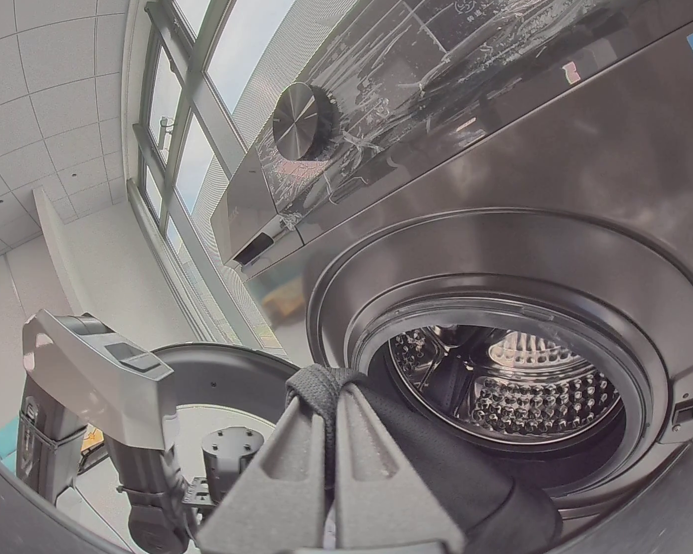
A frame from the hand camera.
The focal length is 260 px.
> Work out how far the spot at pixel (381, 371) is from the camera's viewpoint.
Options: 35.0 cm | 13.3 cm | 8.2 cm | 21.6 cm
35.0 cm
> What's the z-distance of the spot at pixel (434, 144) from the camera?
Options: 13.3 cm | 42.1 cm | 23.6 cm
13.3 cm
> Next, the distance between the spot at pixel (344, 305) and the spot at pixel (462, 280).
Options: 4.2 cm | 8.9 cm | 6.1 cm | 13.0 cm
13.0 cm
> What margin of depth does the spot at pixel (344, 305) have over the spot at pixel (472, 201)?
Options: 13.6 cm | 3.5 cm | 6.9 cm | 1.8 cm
13.6 cm
